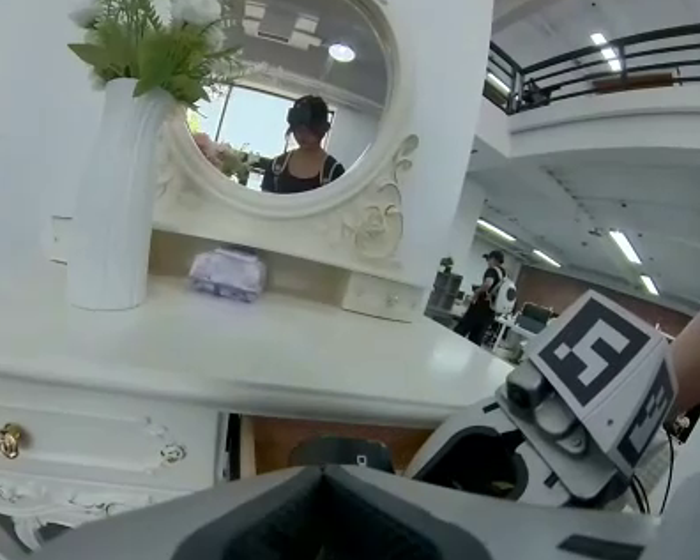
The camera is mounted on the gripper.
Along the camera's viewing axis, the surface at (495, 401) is 7.1 inches out.
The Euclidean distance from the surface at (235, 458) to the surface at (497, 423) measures 9.1 inches.
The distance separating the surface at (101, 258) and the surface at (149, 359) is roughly 5.2 inches.
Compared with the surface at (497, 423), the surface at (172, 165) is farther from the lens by 11.1 inches.
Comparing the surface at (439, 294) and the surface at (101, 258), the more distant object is the surface at (439, 294).
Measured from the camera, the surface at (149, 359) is 6.3 inches away.
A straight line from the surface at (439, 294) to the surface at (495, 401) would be 172.2 inches long.
